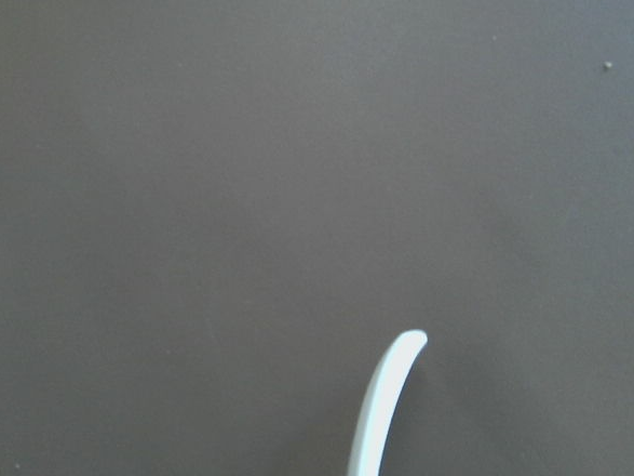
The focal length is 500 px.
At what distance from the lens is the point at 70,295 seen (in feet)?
0.67

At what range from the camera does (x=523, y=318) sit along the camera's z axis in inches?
7.05

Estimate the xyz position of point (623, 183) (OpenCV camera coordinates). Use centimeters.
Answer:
(11.2, -2.0, 18.3)

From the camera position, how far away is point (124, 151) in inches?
8.35

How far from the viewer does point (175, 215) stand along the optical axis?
0.20 meters

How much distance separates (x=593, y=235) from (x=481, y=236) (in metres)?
0.04

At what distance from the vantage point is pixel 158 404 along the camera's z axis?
19.0 centimetres

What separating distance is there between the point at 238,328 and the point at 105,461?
0.07m

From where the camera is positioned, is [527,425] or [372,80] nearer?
[527,425]

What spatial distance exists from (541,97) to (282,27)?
10.9 centimetres

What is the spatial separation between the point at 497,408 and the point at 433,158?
0.308ft

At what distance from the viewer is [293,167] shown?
7.92 inches

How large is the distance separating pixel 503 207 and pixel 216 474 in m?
0.14

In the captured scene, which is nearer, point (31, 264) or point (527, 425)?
point (527, 425)

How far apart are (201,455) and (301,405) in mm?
42

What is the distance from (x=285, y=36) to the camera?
213mm

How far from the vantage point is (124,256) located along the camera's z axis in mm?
203

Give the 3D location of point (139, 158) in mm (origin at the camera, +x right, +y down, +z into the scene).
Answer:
(-75, -34, 211)

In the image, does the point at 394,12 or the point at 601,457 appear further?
the point at 394,12

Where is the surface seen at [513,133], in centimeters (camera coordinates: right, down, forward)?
(7.5, -4.0, 19.2)

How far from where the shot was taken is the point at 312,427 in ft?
0.59
